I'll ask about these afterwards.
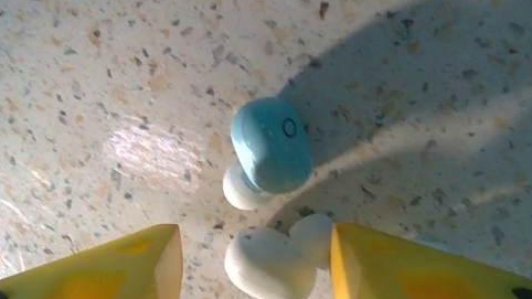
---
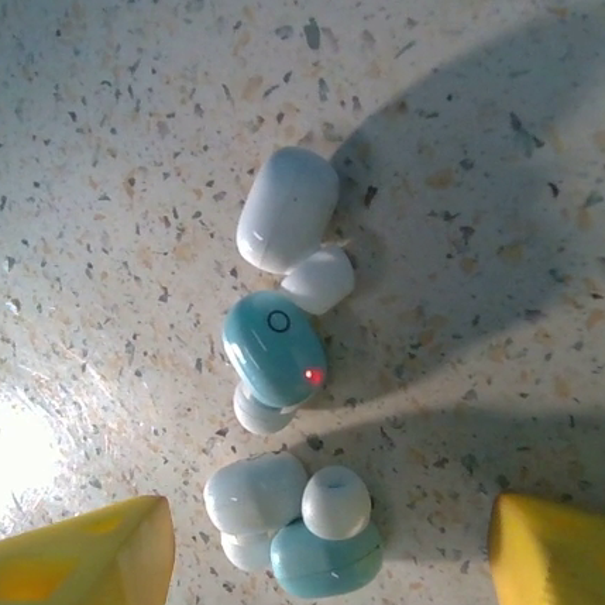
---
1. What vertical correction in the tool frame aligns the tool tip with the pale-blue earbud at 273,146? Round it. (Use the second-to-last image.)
Estimate: 2 cm up.
